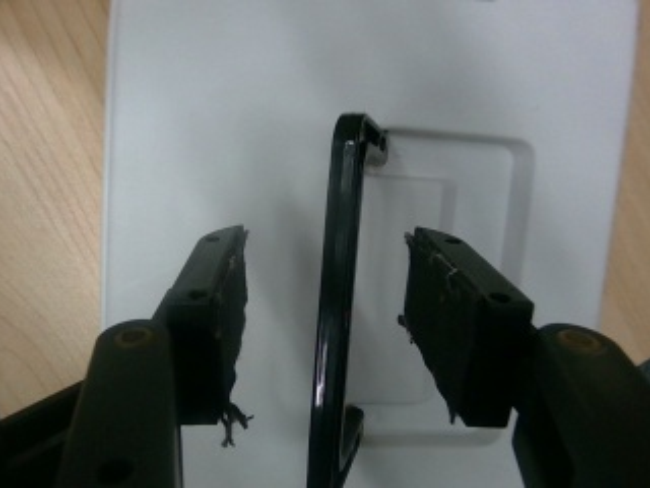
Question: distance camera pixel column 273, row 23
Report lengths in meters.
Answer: around 0.136m

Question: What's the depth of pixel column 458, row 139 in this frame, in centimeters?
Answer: around 15.4cm

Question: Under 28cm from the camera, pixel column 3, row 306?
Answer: yes

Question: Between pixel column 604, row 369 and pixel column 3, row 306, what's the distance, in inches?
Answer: around 7.3in

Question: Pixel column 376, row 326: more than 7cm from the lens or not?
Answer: yes

